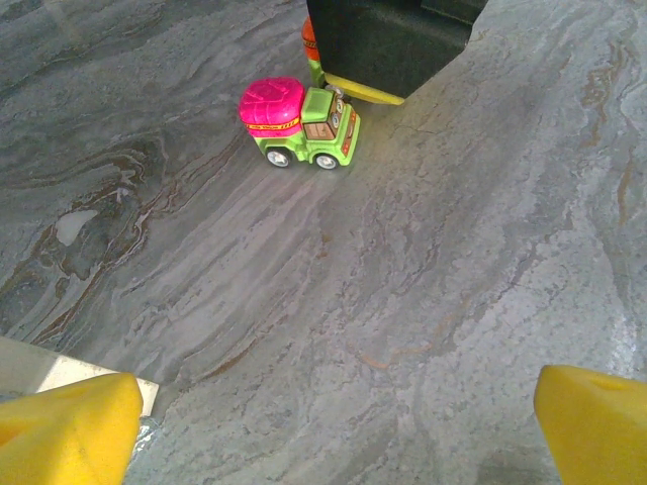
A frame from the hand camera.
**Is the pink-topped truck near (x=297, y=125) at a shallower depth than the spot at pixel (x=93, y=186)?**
Yes

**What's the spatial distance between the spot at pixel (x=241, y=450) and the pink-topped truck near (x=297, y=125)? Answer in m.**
0.129 m

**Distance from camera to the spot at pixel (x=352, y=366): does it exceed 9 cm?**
Yes

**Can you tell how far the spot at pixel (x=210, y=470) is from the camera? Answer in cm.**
13.4 cm

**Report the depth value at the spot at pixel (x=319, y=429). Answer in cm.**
13.5 cm

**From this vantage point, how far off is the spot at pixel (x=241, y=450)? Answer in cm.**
13.5 cm

